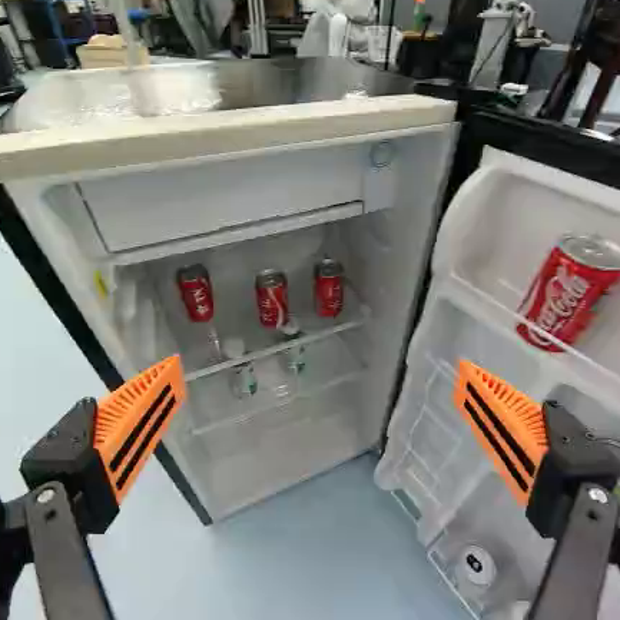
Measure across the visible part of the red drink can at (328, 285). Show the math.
True size ≈ 11.4 cm
Endpoints: (328, 258), (328, 317)
Apparent size = 317 − 258 = 59 px
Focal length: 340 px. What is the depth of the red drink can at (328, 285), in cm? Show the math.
Depth = focal length × true size ÷ apparent size = 340 × 11.4 ÷ 59 = 65.7 cm
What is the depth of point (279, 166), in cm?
41.1
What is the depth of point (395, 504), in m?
0.77
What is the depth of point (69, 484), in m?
0.10
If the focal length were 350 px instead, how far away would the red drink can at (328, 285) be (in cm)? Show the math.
Depth = focal length × true size ÷ apparent size = 350 × 11.4 ÷ 59 = 67.6 cm
